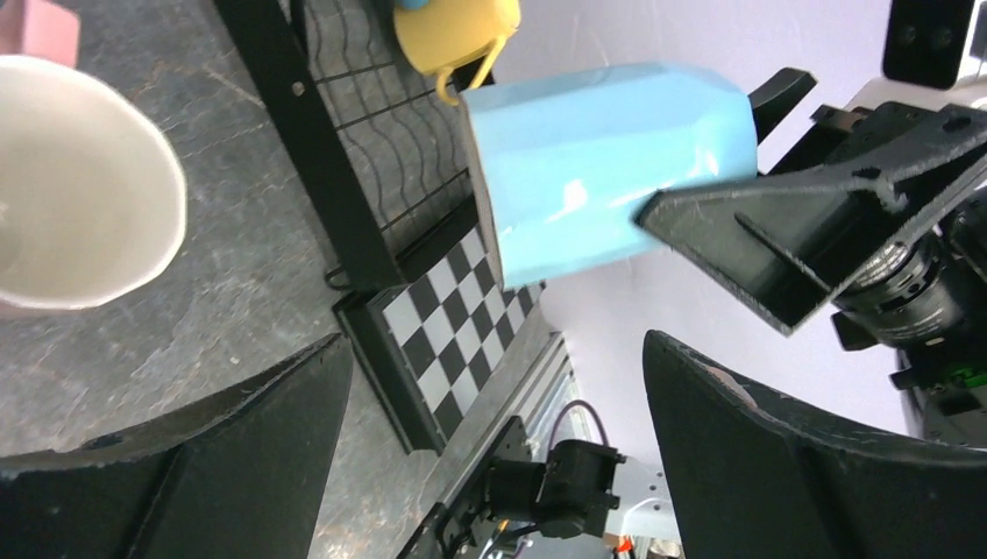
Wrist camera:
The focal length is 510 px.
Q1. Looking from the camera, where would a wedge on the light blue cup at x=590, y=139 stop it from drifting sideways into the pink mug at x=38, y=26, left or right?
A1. left

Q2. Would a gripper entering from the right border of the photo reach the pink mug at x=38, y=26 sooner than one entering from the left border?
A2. no

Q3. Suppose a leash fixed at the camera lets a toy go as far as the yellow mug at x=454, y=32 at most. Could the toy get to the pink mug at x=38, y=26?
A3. yes

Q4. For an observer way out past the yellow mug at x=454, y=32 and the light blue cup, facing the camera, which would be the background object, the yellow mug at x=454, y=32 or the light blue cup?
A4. the light blue cup

